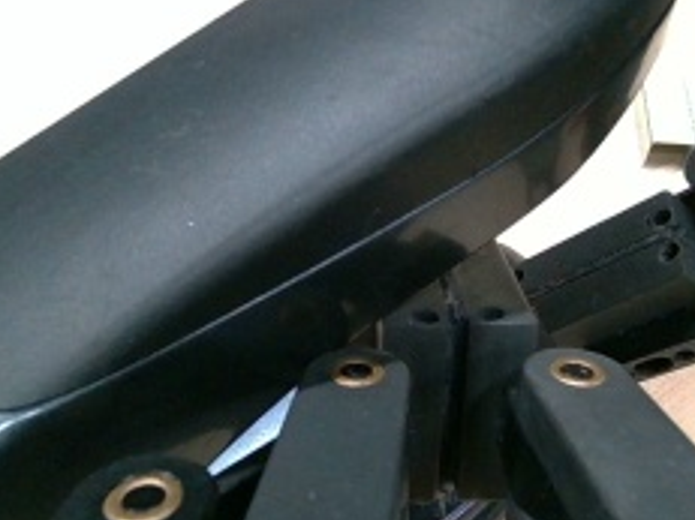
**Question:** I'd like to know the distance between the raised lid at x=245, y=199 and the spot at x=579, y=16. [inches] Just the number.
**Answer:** 1.4

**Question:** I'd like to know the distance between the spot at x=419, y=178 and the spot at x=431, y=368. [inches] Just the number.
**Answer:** 0.8

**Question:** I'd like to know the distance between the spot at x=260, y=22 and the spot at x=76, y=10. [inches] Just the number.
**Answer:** 9.1

